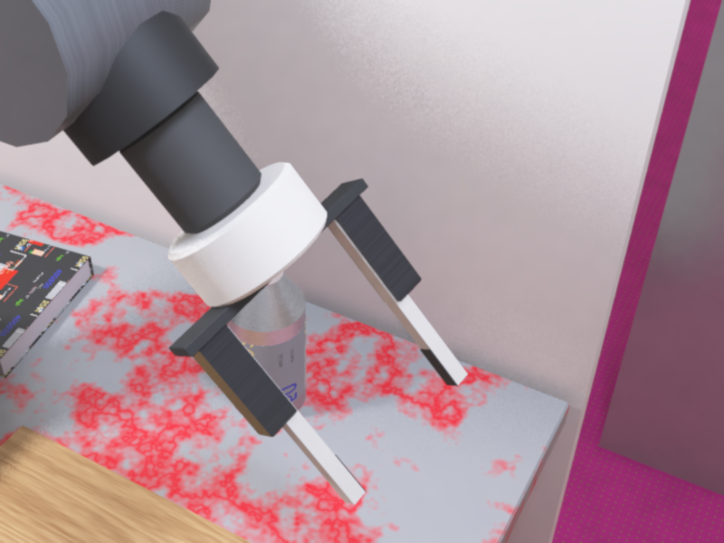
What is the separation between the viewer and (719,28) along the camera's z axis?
1.32 m

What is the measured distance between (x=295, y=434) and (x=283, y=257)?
95 millimetres

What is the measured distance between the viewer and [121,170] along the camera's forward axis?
101.5 cm

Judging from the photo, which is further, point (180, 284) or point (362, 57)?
point (180, 284)

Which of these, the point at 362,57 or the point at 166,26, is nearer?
the point at 166,26

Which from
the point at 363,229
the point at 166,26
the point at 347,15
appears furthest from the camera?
the point at 347,15

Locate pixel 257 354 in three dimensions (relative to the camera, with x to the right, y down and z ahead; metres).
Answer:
(-0.081, 0.064, 0.822)

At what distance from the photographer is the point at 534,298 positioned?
0.86 meters

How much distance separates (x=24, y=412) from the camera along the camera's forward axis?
2.872ft

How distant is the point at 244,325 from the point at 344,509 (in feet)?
0.53

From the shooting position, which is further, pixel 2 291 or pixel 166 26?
pixel 2 291

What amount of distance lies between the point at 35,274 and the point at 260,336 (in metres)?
0.28

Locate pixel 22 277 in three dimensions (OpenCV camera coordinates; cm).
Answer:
(-30.9, 0.5, 96.3)

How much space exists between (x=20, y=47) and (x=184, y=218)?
0.11m

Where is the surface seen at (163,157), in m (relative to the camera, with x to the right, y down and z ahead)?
(-0.091, -0.052, 0.485)

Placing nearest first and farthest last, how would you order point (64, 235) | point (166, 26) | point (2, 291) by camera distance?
point (166, 26)
point (2, 291)
point (64, 235)

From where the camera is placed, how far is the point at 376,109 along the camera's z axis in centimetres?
82.4

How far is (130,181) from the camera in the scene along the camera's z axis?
1018 millimetres

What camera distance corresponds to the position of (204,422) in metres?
0.87

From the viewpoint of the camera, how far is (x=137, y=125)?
1.528ft

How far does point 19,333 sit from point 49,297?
0.05 meters

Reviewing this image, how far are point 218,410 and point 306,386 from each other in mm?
77

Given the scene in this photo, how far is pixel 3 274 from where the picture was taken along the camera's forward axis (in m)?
0.96
